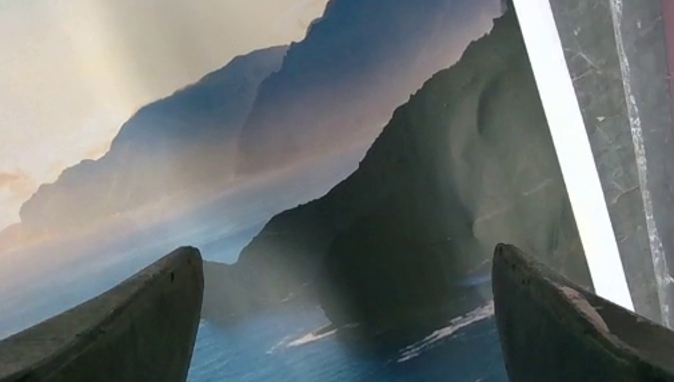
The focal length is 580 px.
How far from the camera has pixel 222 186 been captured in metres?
0.254

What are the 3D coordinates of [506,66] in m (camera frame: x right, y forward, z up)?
(0.076, 0.255, 0.056)

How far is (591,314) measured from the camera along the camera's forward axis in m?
0.095

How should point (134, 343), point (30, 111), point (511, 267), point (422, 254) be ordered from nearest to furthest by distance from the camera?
point (134, 343) < point (511, 267) < point (30, 111) < point (422, 254)

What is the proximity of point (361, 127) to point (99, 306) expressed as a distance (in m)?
0.167

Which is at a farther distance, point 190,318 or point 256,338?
point 256,338

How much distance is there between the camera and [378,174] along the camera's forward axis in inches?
10.20

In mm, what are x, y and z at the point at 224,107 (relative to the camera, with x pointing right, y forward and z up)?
(-47, 246, 35)

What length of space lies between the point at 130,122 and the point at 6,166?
0.178 ft

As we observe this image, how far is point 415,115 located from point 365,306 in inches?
3.61

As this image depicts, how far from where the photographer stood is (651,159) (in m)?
0.275

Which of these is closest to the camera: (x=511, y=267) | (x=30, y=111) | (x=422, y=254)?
(x=511, y=267)

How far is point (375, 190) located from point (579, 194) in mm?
99

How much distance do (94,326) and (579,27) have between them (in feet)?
0.791

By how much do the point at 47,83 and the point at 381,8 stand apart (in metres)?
0.141

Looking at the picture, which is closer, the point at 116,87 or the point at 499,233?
the point at 116,87

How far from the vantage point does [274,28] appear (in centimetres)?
24.1

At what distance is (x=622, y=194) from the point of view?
277 mm

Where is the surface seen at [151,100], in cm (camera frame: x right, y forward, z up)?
(-7.7, 24.3, 3.8)

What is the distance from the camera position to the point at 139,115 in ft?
0.799

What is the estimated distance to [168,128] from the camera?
9.69 inches

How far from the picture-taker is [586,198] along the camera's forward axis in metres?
0.273
